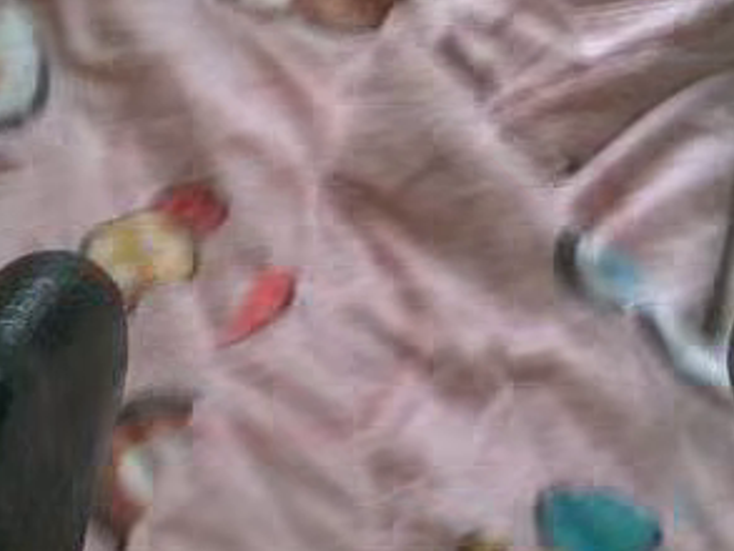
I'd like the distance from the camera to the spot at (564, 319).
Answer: 462 mm.
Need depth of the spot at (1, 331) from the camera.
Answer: 81 mm.
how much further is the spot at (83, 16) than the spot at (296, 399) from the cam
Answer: 251 mm.
